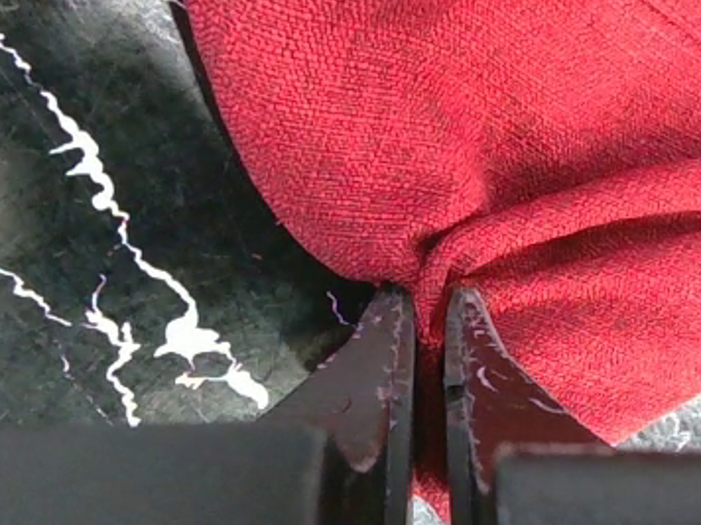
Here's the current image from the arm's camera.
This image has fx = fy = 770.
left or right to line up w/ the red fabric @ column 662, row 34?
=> right
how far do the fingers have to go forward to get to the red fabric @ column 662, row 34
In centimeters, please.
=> 4.4 cm
